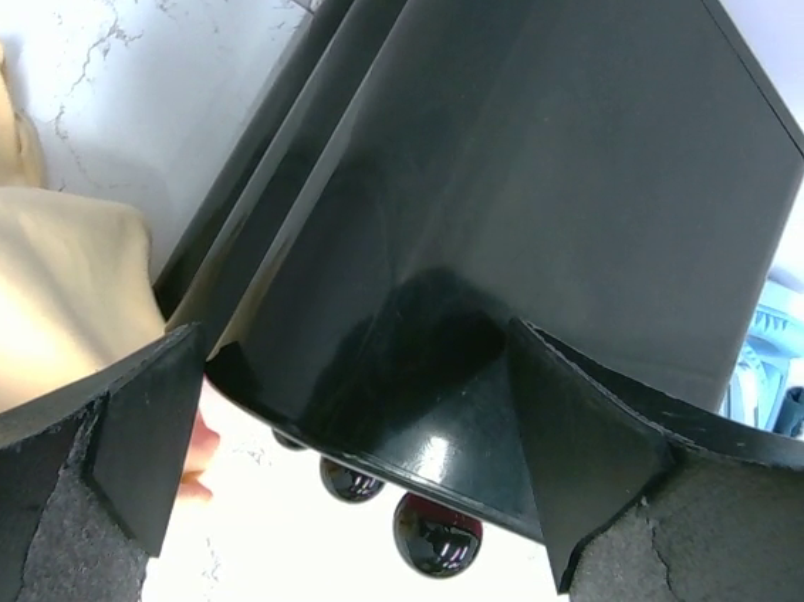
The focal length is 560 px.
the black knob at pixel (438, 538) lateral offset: 1.1 inches right
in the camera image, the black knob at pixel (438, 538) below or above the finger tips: below
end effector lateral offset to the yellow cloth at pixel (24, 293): 4.0 inches left
